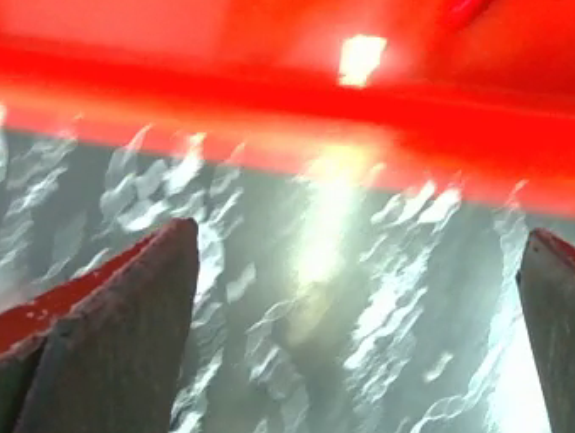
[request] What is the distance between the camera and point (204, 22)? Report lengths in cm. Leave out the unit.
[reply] 30.0
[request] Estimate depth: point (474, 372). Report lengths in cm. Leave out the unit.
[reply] 29.4
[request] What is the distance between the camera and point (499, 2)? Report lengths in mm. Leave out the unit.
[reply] 243
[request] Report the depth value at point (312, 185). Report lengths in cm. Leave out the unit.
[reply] 30.4
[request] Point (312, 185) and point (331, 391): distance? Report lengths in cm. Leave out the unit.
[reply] 10.1
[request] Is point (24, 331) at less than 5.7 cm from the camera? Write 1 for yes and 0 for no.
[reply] 0
